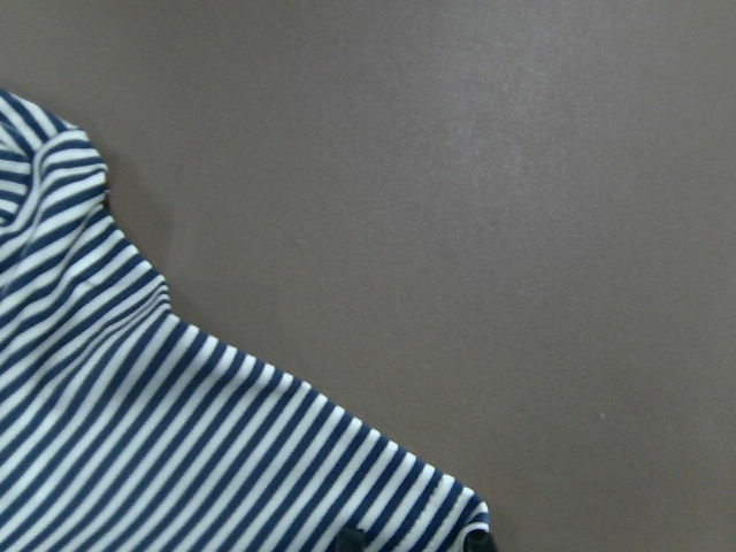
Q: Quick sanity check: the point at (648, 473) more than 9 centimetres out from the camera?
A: Yes.
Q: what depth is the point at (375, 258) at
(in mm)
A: About 173 millimetres.
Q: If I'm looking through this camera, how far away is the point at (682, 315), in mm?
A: About 170 millimetres.
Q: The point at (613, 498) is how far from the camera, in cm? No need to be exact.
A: About 16 centimetres.
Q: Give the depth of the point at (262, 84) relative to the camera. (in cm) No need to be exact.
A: About 18 centimetres.
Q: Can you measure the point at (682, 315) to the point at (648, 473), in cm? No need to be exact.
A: About 5 centimetres.
